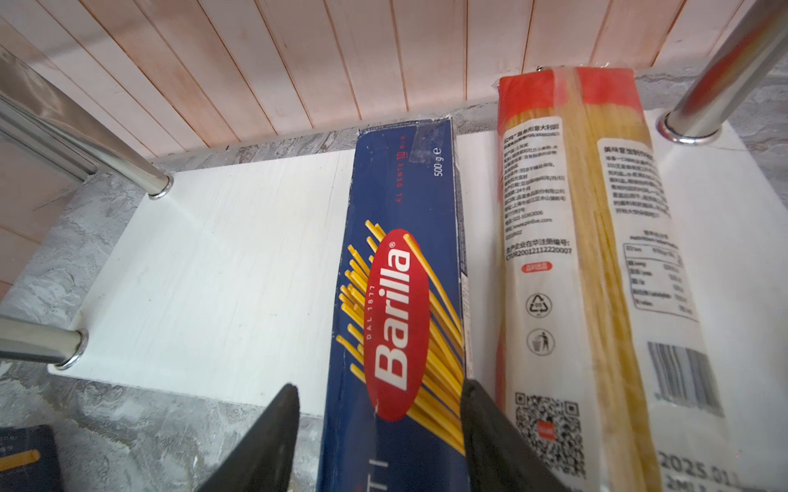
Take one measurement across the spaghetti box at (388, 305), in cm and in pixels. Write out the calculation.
Actual size ≈ 7.0 cm
Edge pixels: (334, 305), (467, 305)
Size in pixels = 467 - 334 = 133 px
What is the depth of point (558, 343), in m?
0.12
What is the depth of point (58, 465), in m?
0.25
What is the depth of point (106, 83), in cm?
39.5
